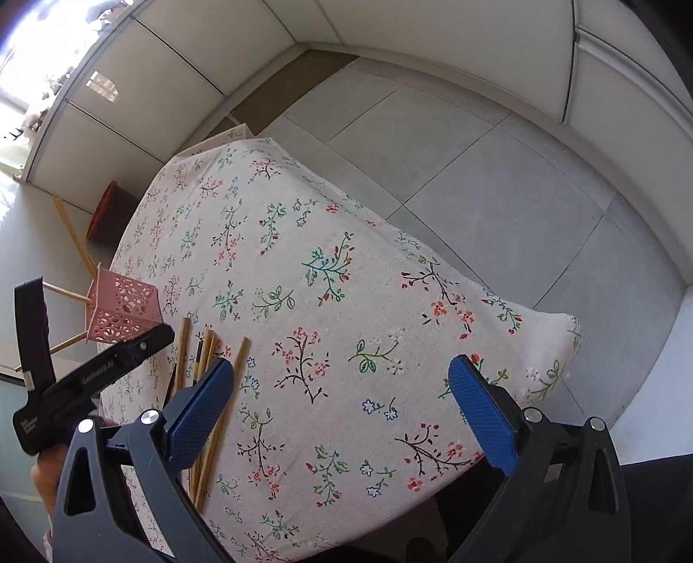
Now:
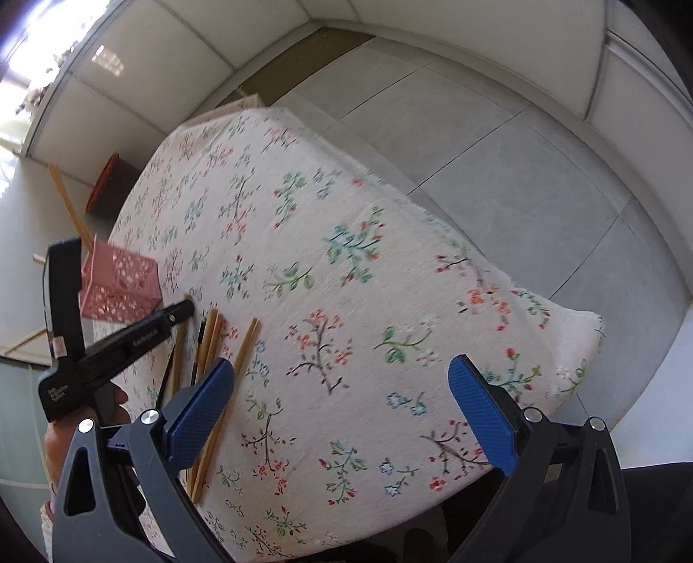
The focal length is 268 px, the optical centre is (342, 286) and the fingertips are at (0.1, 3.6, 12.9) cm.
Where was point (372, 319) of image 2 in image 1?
[346, 334]
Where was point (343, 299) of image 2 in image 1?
[320, 317]
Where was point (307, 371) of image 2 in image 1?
[292, 383]
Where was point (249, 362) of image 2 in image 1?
[242, 377]
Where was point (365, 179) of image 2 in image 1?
[341, 205]
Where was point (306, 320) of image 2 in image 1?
[290, 337]
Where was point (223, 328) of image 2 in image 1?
[218, 347]
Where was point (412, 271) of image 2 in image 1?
[380, 288]
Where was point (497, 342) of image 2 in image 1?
[461, 349]
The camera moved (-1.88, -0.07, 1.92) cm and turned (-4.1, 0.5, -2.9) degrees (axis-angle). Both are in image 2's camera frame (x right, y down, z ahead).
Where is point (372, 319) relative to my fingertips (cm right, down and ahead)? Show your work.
Match in image 1: (346, 334)
Lens distortion: small
With the camera's turn undone = (346, 334) rotated by (4.1, -0.5, 2.9) degrees = (342, 315)
Disparity in x = 342 - 372 = -30 px
Pixels from centre = 342 - 342 = 0 px
Depth = (focal length * move right - pixels from centre * move ahead) / disparity = (268 * (-1.88) - 0 * 1.92) / (-30) = (-503.84 - 0) / (-30) = -503.84 / (-30) = 16.8 cm
Right of the camera = (x - centre x) * depth / focal length = (372 - 342) * 16.8 / 268 = 1.9 cm
Down from the camera = (y - centre y) * depth / focal length = (319 - 286) * 16.8 / 268 = 2.1 cm
From the fingertips = (right, down, depth) - fingertips = (1.9, 2.1, 16.8) - (0.1, 3.6, 12.9) = (1.8, -1.5, 3.9) cm
Would closing now pinch that exact spot? no
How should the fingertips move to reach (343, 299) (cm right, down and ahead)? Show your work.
Match in image 1: (320, 317)
Lens distortion: small
With the camera's turn undone = (320, 317) rotated by (4.1, -0.5, 2.9) degrees = (317, 297)
Disparity in x = 317 - 343 = -26 px
Pixels from centre = 317 - 342 = -25 px
Depth = (focal length * move right - pixels from centre * move ahead) / disparity = (268 * (-1.88) - (-25) * 1.92) / (-26) = (-503.84 - (-48)) / (-26) = -455.84 / (-26) = 17.5 cm
Right of the camera = (x - centre x) * depth / focal length = (343 - 342) * 17.5 / 268 = 0.1 cm
Down from the camera = (y - centre y) * depth / focal length = (299 - 286) * 17.5 / 268 = 0.8 cm
From the fingertips = (right, down, depth) - fingertips = (0.1, 0.8, 17.5) - (0.1, 3.6, 12.9) = (0.0, -2.8, 4.6) cm
Would closing now pinch that exact spot? no
